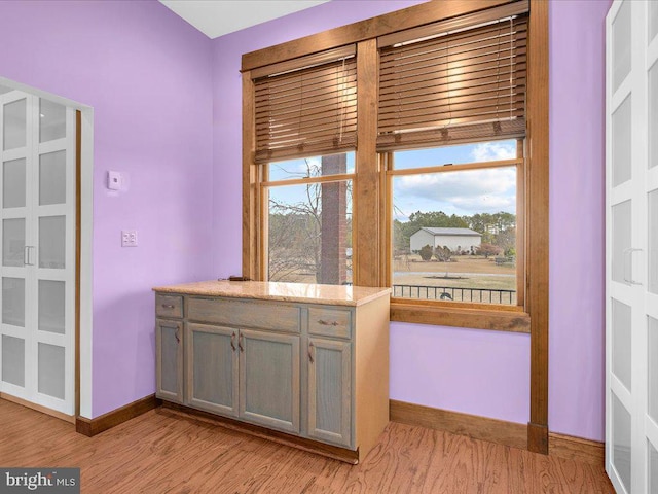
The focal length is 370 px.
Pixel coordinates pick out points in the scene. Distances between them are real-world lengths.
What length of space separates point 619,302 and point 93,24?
3352mm

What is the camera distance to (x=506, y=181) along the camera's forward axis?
233 cm

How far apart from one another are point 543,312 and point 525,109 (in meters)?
1.19

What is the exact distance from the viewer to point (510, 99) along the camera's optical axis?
2227 mm

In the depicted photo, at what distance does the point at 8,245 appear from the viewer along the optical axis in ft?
9.43

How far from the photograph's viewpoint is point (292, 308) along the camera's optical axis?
215cm

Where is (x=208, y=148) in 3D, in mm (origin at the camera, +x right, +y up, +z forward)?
(-1057, 859, 3230)

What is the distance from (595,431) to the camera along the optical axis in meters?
2.01

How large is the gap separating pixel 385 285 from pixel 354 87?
1.45 m

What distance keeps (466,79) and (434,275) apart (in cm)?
128

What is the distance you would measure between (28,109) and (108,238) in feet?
4.05

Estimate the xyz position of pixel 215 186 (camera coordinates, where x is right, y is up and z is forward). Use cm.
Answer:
(-100, 53, 325)

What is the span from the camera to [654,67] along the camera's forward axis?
4.43 ft

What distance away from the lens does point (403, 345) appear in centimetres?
250

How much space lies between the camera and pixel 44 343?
265 centimetres

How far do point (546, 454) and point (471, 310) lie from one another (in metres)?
0.88

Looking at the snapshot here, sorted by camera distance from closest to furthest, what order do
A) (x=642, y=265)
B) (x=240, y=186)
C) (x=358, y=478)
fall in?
(x=642, y=265), (x=358, y=478), (x=240, y=186)

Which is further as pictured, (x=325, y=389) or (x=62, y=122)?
(x=62, y=122)

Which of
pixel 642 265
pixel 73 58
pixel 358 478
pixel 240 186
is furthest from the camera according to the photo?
pixel 240 186

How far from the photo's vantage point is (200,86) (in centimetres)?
317

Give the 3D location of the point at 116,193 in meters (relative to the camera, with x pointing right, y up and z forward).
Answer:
(-1.44, 0.36, 2.50)

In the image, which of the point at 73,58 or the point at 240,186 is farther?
the point at 240,186

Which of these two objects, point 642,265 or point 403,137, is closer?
point 642,265
